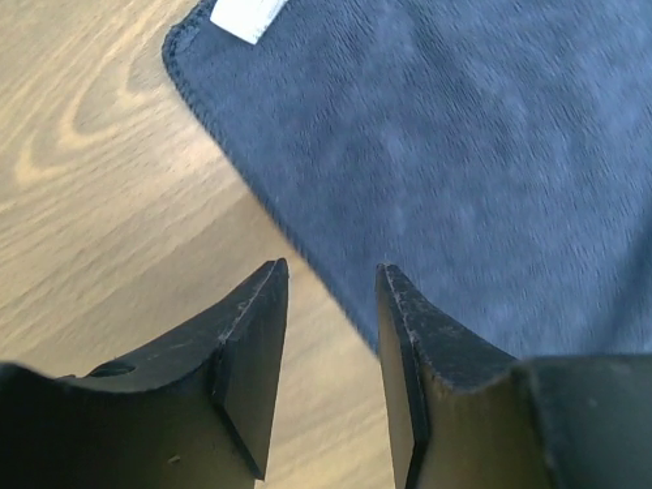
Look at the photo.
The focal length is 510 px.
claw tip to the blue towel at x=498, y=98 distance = 98 mm
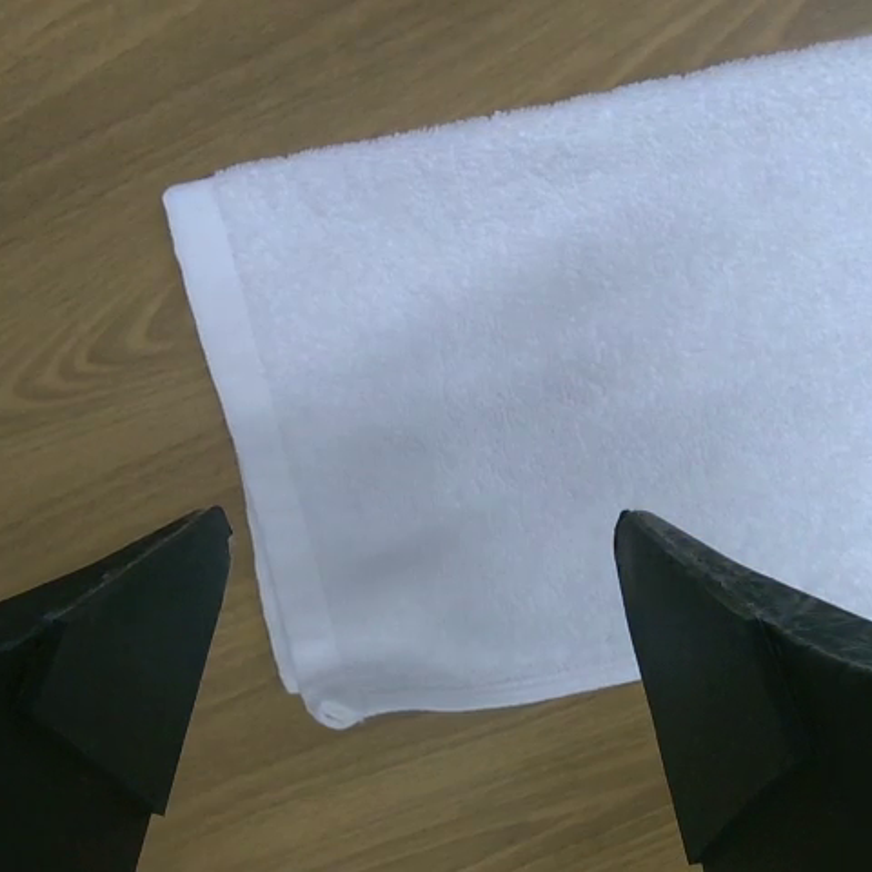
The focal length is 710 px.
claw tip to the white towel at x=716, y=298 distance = 127 mm
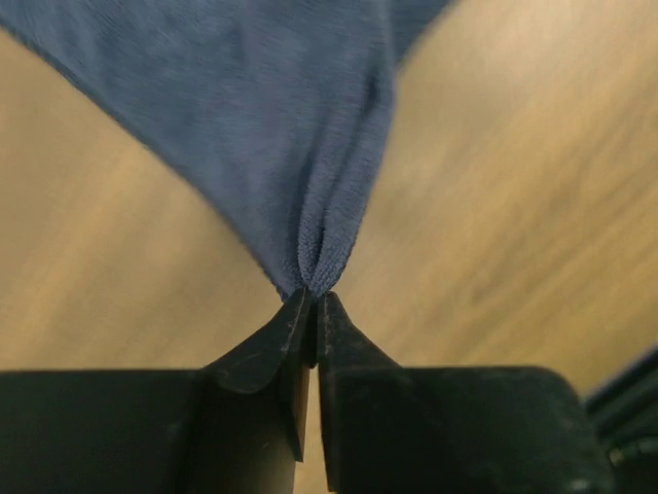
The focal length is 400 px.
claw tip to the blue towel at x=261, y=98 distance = 83 mm
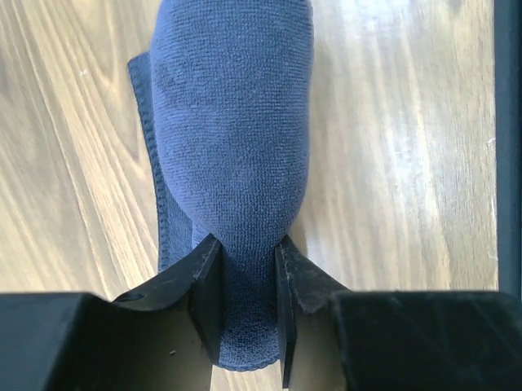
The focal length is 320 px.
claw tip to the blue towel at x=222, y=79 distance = 72 mm
